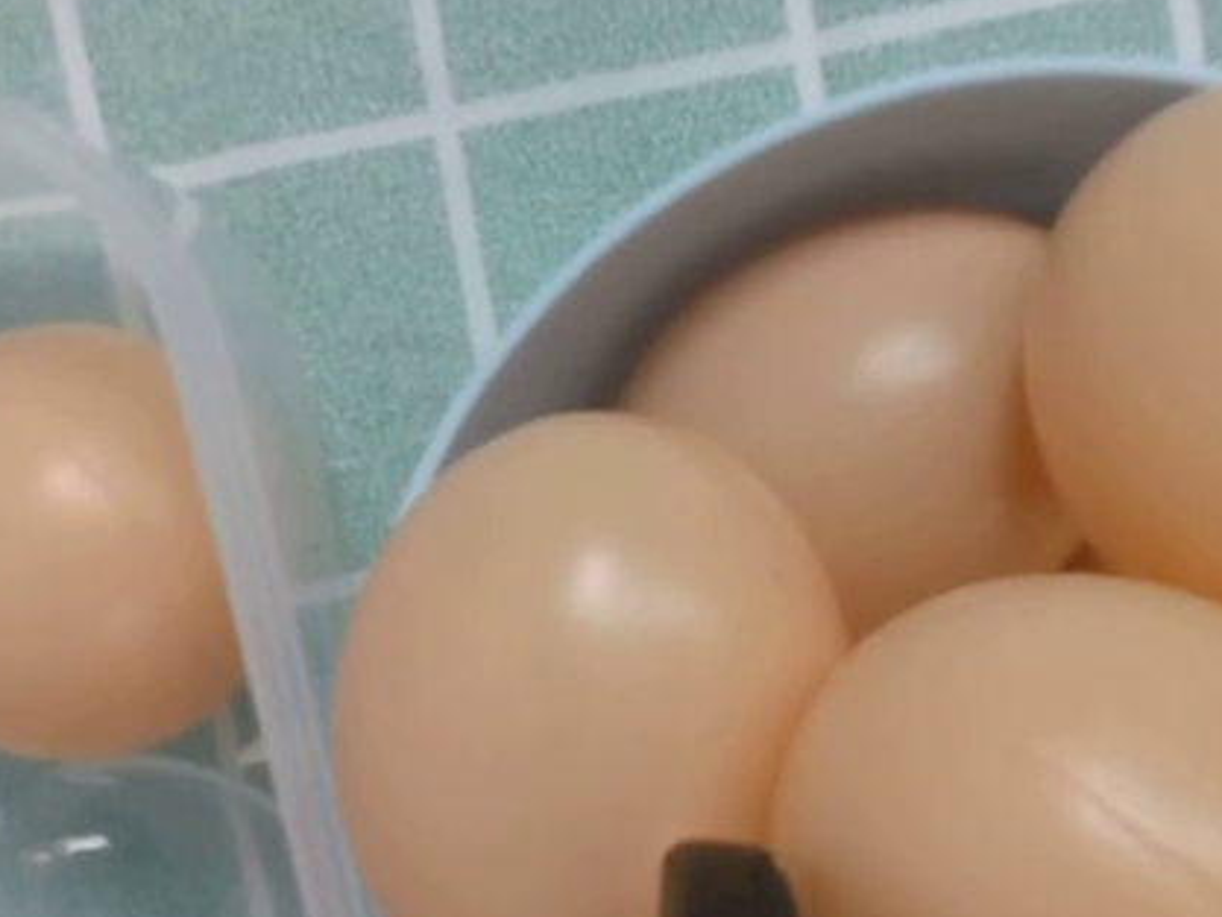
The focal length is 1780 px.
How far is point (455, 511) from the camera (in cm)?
14.6
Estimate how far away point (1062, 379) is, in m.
0.141
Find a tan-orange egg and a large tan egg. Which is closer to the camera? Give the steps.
Tan-orange egg: pixel (854, 364), depth ≈ 16.3 cm
Large tan egg: pixel (599, 631), depth ≈ 13.9 cm
Compare the depths: 13.9 < 16.3
Answer: large tan egg
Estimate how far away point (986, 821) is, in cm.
11.7
